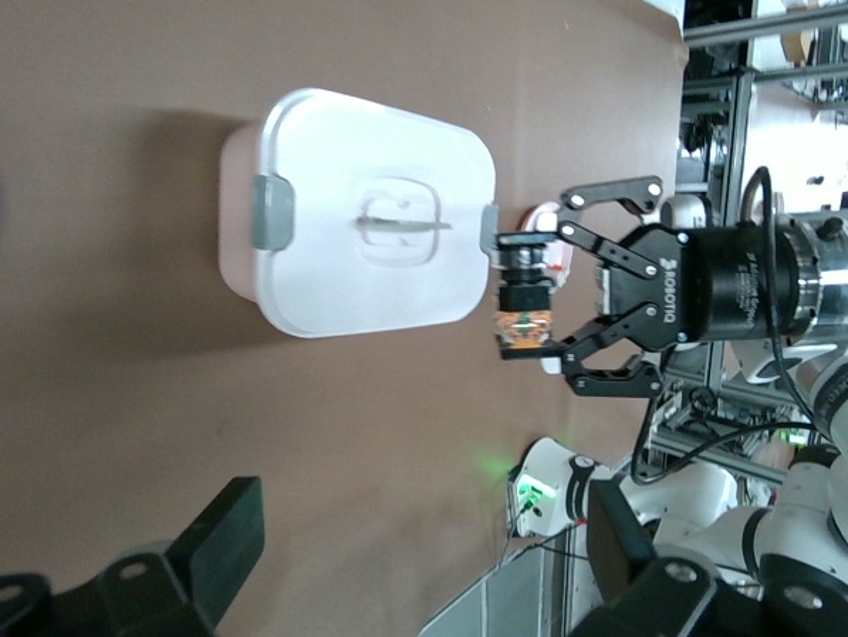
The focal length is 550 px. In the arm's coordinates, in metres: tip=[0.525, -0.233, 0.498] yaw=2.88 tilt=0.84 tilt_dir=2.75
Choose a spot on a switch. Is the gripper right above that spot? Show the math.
Switch: at (522, 327)
Spot straight below the gripper: (36, 309)
Error right in the image ~ 0.144 m
Error up in the image ~ 0.019 m (measured parallel to the ground, though from here the point appears below the landing spot)
Image right, in the arm's axes = (cos(yaw), sin(yaw)) = (cos(2.88), sin(2.88)) = (-0.966, 0.259)
Image up, in the arm's axes = (-sin(yaw), cos(yaw)) = (-0.259, -0.966)
Move = error right * image right + error up * image up = 0.144 * (-0.966, 0.259) + 0.019 * (-0.259, -0.966) = (-0.144, 0.019) m
New position = tip + move = (0.525, -0.233) + (-0.144, 0.019) = (0.381, -0.214) m
Distance to move = sqrt((-0.144)**2 + 0.019**2) = 0.145 m
Lined up (within 0.02 m)? 0.145 >= 0.02, so no
